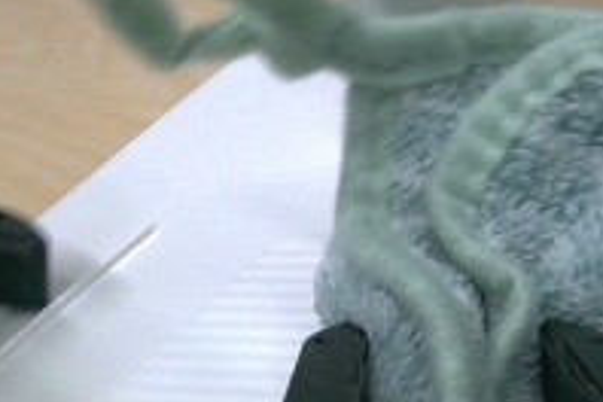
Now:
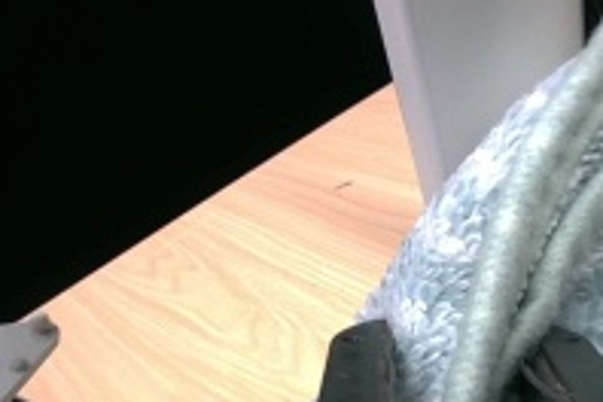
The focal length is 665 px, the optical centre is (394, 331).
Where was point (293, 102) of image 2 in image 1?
out of view
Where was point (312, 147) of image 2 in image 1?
out of view
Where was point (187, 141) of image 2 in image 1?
out of view
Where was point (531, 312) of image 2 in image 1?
moved
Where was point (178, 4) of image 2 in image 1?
out of view
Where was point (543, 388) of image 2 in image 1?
on the gripper
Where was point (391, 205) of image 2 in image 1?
out of view
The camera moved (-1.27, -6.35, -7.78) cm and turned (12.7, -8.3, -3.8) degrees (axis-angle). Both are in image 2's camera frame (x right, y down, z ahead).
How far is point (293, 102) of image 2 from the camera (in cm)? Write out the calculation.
Same point in image 1: out of view, so can't triangulate
Depth ≈ 133.9 cm
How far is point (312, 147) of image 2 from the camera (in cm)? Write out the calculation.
Same point in image 1: out of view, so can't triangulate
Depth ≈ 56.5 cm
